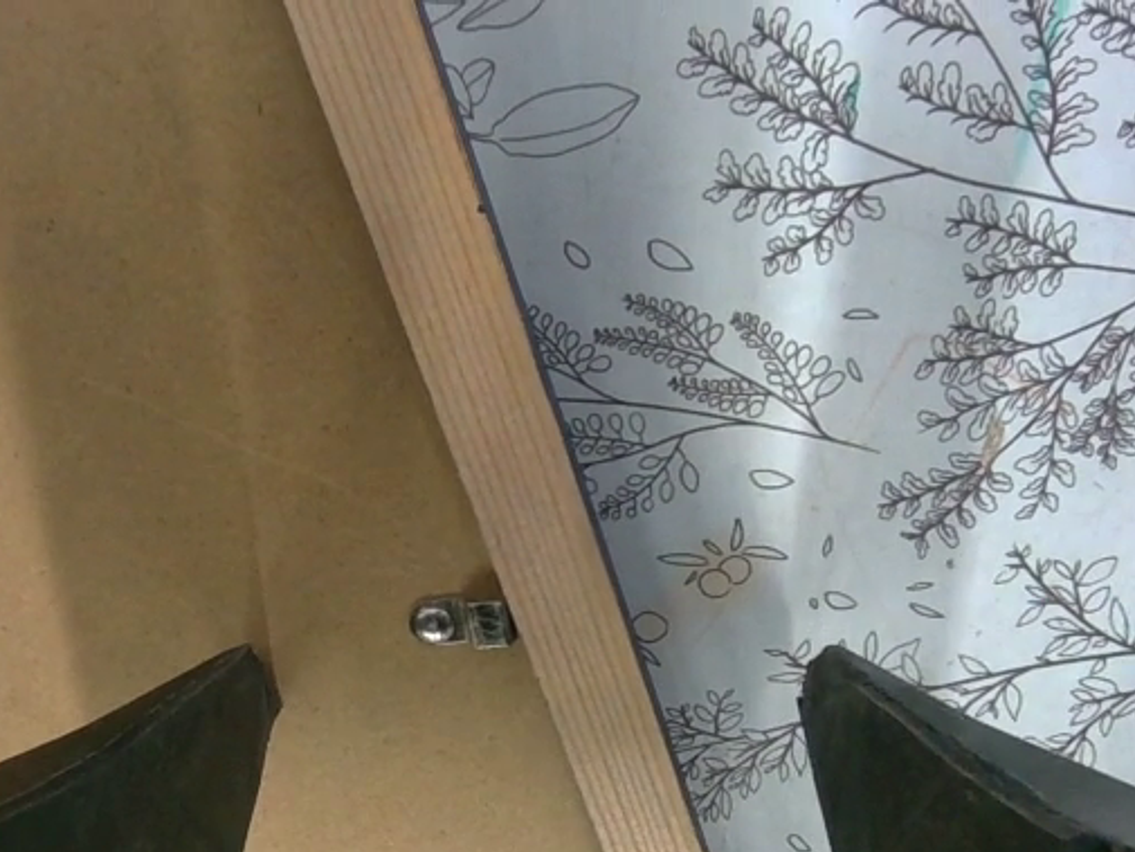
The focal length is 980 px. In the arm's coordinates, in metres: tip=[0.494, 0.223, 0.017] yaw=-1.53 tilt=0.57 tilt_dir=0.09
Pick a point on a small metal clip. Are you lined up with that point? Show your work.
Small metal clip: pixel (452, 619)
Where the gripper would land: (532, 670)
Error right in the image ≈ -0.012 m
Error up in the image ≈ 0.005 m
Image right, in the arm's axes = (cos(yaw), sin(yaw)) = (cos(-1.53), sin(-1.53)) = (0.041, -0.999)
Image up, in the arm's axes = (-sin(yaw), cos(yaw)) = (0.999, 0.041)
Move = error right * image right + error up * image up = -0.012 * (0.041, -0.999) + 0.005 * (0.999, 0.041) = (0.005, 0.012) m
Goal = tip + move = (0.494, 0.223) + (0.005, 0.012) = (0.499, 0.235) m
Distance to move = sqrt(0.005^2 + 0.012^2) = 0.013 m
Lined up (within 0.02 m)? 0.013 < 0.02, so yes
